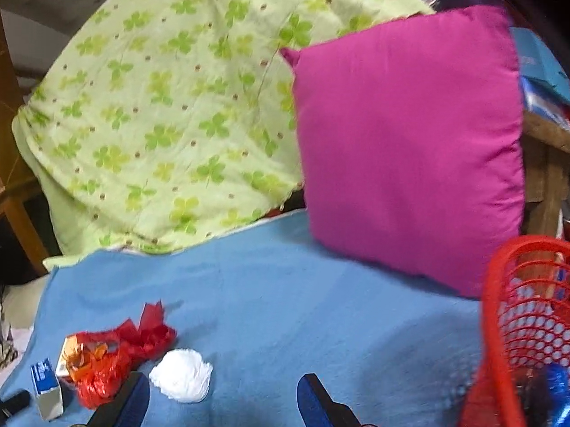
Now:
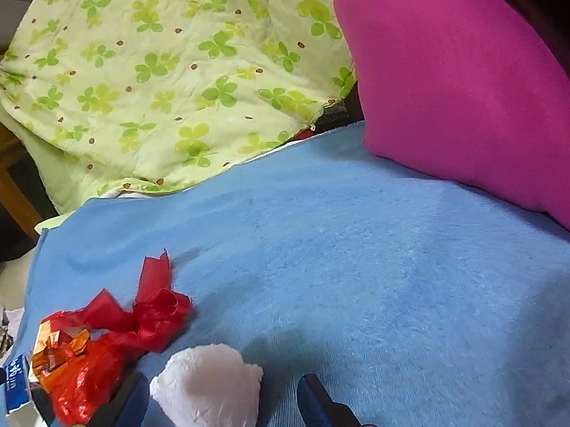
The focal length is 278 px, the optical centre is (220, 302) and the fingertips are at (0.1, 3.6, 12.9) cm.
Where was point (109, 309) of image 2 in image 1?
[130, 329]
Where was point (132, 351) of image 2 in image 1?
[137, 359]
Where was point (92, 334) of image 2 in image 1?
[109, 347]
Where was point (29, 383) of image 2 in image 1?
[57, 376]
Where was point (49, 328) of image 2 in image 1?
[75, 341]
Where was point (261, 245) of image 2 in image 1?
[222, 302]
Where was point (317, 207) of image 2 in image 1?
[262, 279]
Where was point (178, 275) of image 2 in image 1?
[167, 317]
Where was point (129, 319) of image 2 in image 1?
[139, 338]
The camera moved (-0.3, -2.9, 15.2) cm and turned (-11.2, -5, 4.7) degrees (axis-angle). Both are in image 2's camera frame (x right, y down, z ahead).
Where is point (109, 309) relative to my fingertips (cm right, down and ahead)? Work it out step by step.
Match in image 1: (130, 329)
Lens distortion: small
With the camera's turn undone = (130, 329) rotated by (11.2, 5, -4.7) degrees = (157, 281)
Parallax in x = 157 - 109 = 48 px
Pixels from centre = 157 - 220 = -63 px
Depth = (focal length * move right - pixels from centre * move ahead) / parallax = (278 * (-0.3) - (-63) * 15.2) / 48 = (-83.4 - (-957.6)) / 48 = 874.2 / 48 = 18.2 cm
Right of the camera: about -7.7 cm
Down from the camera: about 0.4 cm
Offset = (right, down, depth) - fingertips = (-7.7, 0.4, 18.2) - (0.1, 3.6, 12.9) = (-7.8, -3.2, 5.3) cm
Would the fingertips close on that exact spot? no
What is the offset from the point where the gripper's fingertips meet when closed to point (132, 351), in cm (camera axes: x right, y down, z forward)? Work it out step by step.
Match in image 1: (137, 359)
Lens distortion: small
With the camera's turn undone = (137, 359) rotated by (11.2, 5, -4.7) degrees = (167, 309)
Parallax in y = 309 - 351 = -42 px
Pixels from centre = 309 - 302 = 7 px
Depth = (focal length * move down - pixels from centre * move ahead) / parallax = (278 * (-2.9) - 7 * 15.2) / (-42) = (-806.2 - 106.4) / (-42) = -912.6 / (-42) = 21.7 cm
Right of the camera: about -7.2 cm
Down from the camera: about 4.0 cm
Offset = (right, down, depth) - fingertips = (-7.2, 4.0, 21.7) - (0.1, 3.6, 12.9) = (-7.3, 0.4, 8.8) cm
Would the fingertips close on that exact spot? no
